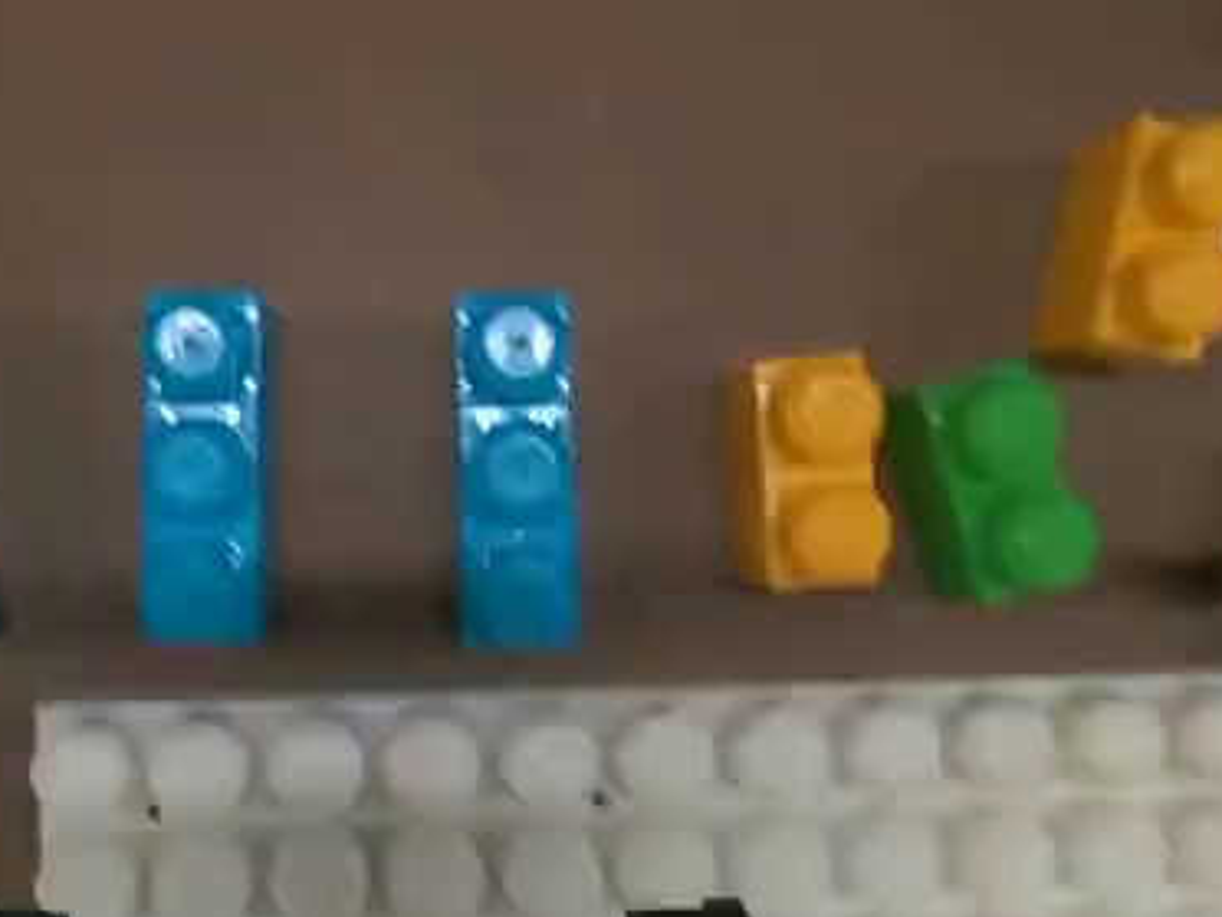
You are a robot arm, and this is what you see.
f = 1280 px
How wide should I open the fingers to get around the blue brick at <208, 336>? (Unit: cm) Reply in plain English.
Somewhere near 3.2 centimetres.

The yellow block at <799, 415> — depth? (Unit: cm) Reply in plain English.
The camera is 32.7 centimetres from the yellow block at <799, 415>.

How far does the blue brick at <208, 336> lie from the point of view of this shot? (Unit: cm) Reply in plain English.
About 33.2 centimetres from the camera.

